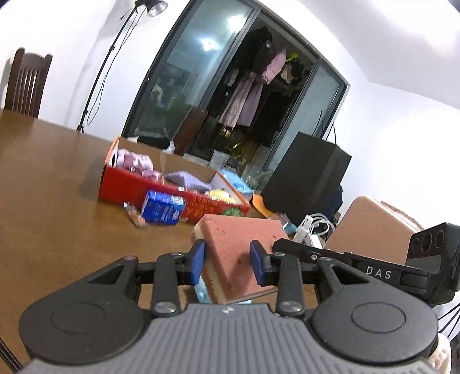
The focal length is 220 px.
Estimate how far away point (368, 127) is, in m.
2.433
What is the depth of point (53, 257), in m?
0.192
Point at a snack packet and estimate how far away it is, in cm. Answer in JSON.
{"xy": [135, 214], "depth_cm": 35.5}
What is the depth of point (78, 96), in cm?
140.2
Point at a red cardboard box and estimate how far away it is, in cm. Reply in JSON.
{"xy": [172, 193], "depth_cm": 39.9}
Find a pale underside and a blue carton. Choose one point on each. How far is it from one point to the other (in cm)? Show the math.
Pale underside: pixel (214, 282), depth ≈ 13.7 cm
Blue carton: pixel (163, 207), depth ≈ 37.2 cm
Gap across the image ≈ 11.2 cm
Depth gap = 37.2 − 13.7 = 23.5 cm
Distance = √(gap across the image² + depth gap²) = √(11.2² + 23.5²) = 26.0 cm
